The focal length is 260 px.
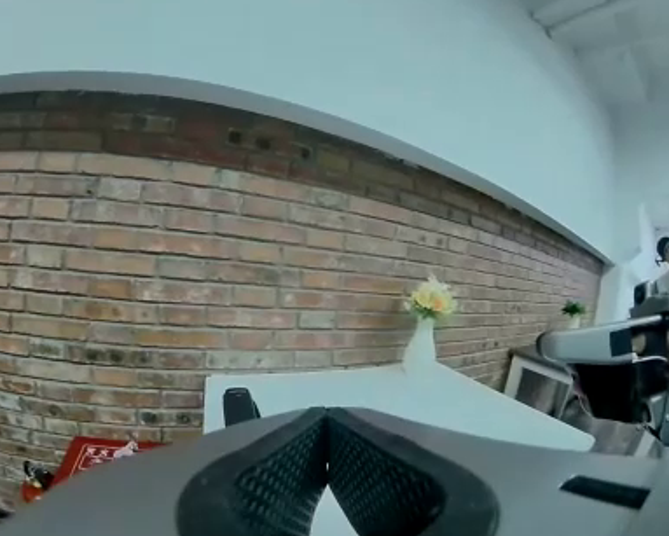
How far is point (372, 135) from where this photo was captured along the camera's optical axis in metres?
0.644

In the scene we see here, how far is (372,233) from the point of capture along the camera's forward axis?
0.788m

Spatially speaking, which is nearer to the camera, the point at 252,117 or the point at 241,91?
the point at 241,91

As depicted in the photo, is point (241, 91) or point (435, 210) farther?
point (435, 210)

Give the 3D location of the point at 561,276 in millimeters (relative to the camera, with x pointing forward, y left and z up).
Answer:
(1454, -1500, -41)

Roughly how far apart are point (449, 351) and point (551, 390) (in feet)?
5.039

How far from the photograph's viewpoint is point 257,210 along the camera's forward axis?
0.639 metres

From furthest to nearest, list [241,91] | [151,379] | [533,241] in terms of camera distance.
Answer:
[533,241], [151,379], [241,91]

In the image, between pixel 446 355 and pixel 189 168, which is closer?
pixel 189 168

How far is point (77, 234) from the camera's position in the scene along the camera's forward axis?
45.3cm

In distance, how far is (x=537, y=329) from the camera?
1341 mm

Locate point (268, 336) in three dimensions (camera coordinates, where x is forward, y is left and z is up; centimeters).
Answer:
(66.8, 17.5, -18.0)

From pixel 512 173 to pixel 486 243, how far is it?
29.9 cm

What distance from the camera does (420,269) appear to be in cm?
87.8

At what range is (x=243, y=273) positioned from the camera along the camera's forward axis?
24.92 inches

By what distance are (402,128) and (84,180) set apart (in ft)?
2.603

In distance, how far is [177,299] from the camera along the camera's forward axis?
56.6cm

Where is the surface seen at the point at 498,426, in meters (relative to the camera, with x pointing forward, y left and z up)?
(0.506, -0.390, -0.367)

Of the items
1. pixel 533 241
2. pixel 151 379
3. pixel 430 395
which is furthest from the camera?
pixel 533 241

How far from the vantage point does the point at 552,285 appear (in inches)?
54.82

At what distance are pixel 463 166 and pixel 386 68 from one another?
1.201 ft

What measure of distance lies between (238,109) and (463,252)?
0.896 metres

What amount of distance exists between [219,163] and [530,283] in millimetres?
1518
